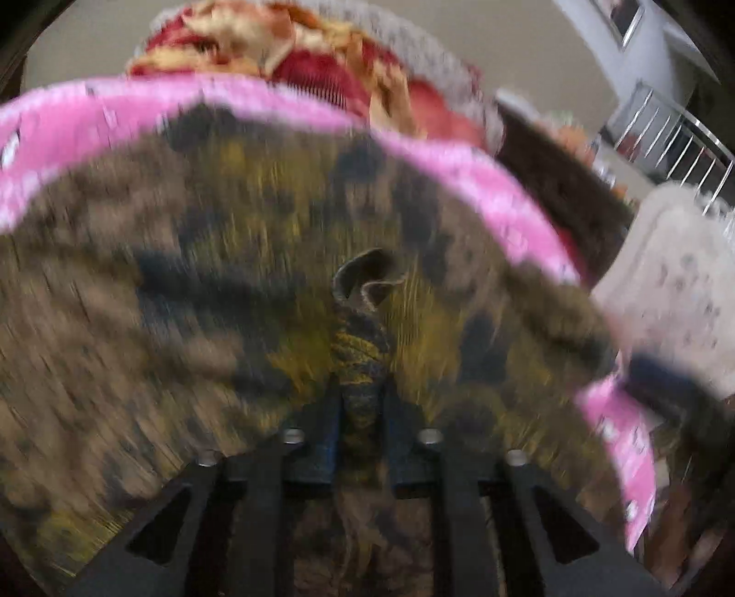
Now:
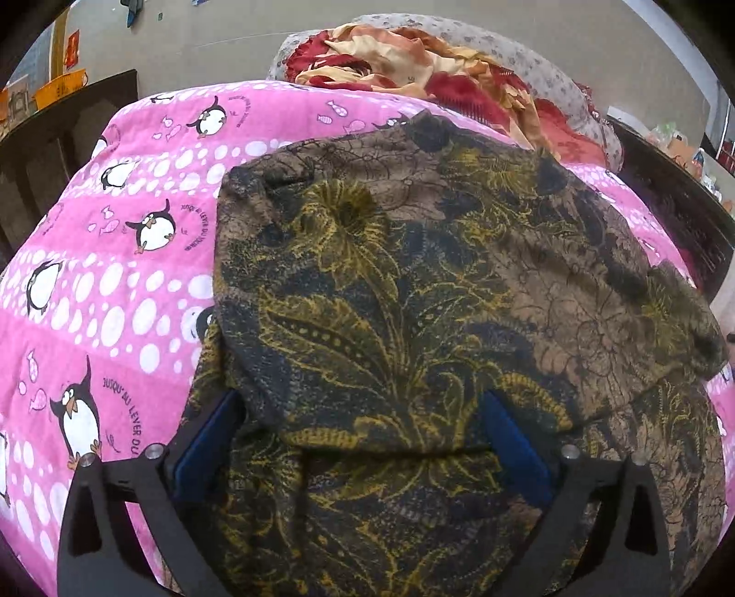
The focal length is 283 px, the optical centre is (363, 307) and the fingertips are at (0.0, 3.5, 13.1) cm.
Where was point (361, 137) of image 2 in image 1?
[118, 147]
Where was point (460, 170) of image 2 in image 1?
[216, 173]
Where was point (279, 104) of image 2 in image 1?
[59, 121]
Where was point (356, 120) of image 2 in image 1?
[123, 124]
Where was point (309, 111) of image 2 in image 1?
[80, 124]
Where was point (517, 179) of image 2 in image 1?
[299, 175]
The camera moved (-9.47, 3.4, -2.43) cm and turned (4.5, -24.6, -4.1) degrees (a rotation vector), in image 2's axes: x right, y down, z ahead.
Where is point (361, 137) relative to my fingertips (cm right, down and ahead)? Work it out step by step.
Match in image 1: (118, 147)
Lens distortion: too large to triangulate
Depth by eye ~ 19.8 cm
Right of the camera ~ -0.1 cm
Down from the camera ~ -13.8 cm
From the fingertips = (right, down, depth) - fingertips = (-0.1, -13.8, 19.8) - (0.0, 3.5, 13.1) = (-0.1, -17.3, 6.7) cm
Between the fingers? no
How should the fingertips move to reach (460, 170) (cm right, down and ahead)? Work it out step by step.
Match in image 1: (216, 173)
Lens distortion: too large to triangulate
Depth by eye ~ 19.1 cm
Right of the camera ~ 7.5 cm
Down from the camera ~ -10.7 cm
From the fingertips = (right, down, depth) - fingertips = (7.5, -10.7, 19.1) - (0.0, 3.5, 13.1) = (7.5, -14.2, 6.0) cm
Between the fingers? no
